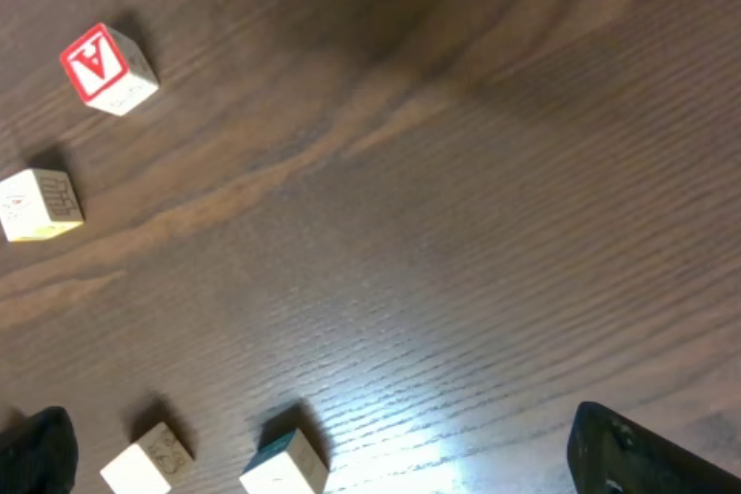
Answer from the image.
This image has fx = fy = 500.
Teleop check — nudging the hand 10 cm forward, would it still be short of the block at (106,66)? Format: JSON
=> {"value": true}
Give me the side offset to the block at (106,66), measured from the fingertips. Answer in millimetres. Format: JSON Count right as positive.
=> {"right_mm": -101}
